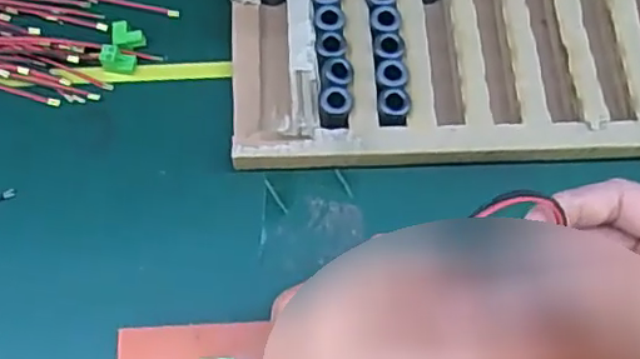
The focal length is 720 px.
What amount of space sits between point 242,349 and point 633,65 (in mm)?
268

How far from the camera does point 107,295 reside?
1.230 ft

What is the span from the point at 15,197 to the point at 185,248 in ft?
0.328

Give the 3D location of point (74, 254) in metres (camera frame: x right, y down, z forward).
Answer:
(-0.133, 0.041, 0.383)

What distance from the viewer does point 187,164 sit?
400 millimetres

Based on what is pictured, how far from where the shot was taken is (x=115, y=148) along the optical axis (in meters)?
0.402

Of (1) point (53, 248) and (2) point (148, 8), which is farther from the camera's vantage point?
(2) point (148, 8)

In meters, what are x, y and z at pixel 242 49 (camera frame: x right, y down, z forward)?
(-0.046, -0.077, 0.420)

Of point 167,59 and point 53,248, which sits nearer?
point 53,248

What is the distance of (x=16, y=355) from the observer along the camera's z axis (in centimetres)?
36.2

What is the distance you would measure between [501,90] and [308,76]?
0.114 metres

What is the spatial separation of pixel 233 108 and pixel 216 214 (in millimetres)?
62

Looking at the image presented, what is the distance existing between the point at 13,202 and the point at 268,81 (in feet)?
0.521

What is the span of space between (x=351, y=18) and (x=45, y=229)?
0.208 metres

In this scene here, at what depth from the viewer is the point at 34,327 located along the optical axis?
36.8 cm

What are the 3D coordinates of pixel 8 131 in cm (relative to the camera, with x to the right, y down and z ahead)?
(-17.9, -2.7, 40.3)

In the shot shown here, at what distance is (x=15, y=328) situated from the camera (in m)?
0.367

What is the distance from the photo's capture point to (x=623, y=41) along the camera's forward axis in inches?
16.56

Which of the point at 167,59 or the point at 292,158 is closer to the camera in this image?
the point at 292,158

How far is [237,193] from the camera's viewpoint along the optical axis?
398mm

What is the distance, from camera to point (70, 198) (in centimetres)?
39.1
